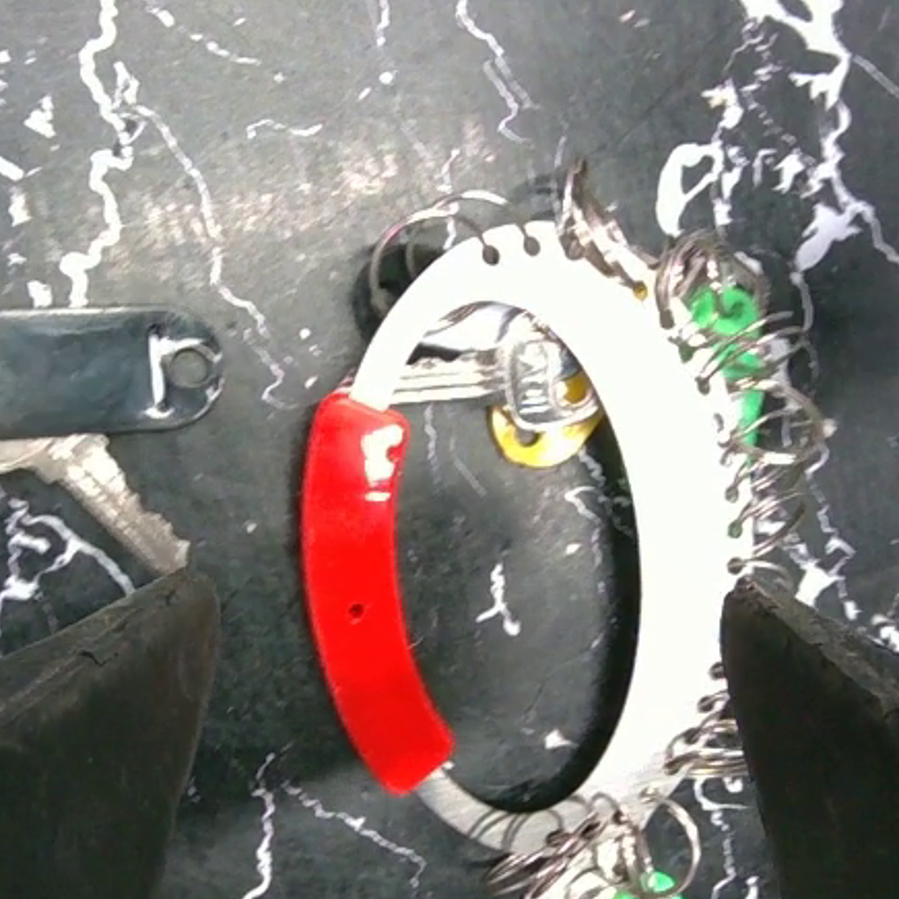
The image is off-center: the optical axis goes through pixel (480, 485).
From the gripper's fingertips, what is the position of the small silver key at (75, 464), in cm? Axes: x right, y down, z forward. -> [-6.9, -2.1, 0.7]
